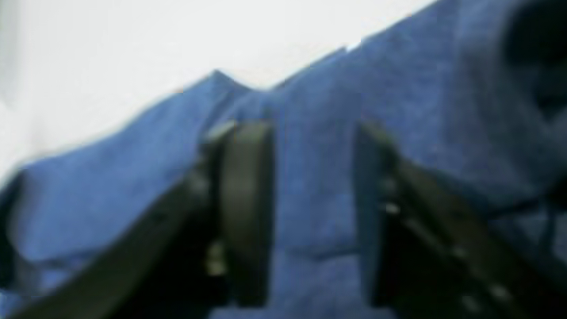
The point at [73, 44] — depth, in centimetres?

roughly 42.0 centimetres

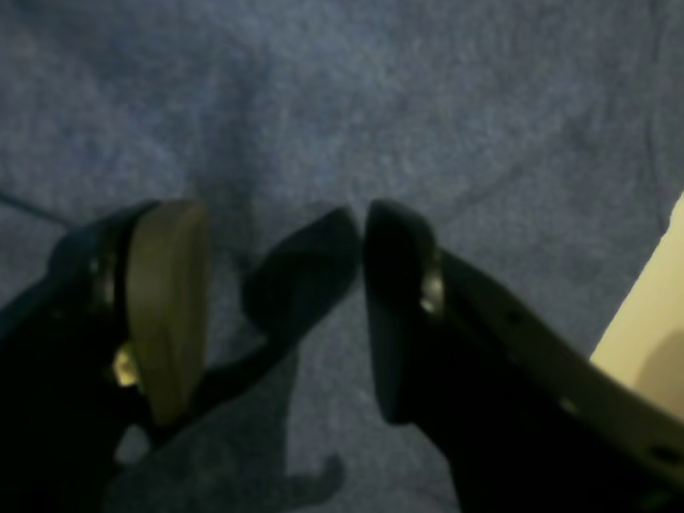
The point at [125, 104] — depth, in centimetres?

roughly 10.3 centimetres

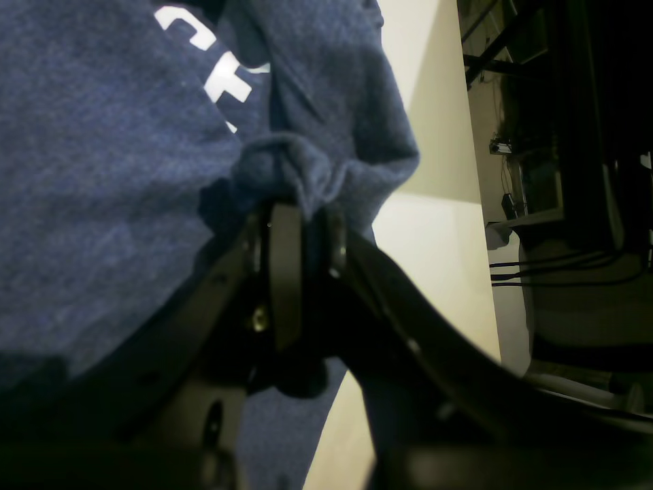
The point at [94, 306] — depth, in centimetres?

roughly 10.9 centimetres

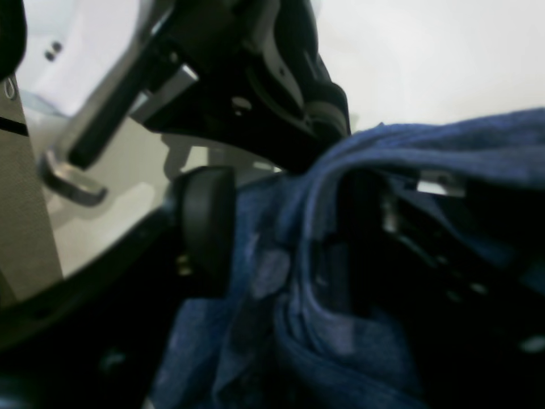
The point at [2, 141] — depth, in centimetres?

roughly 109.2 centimetres

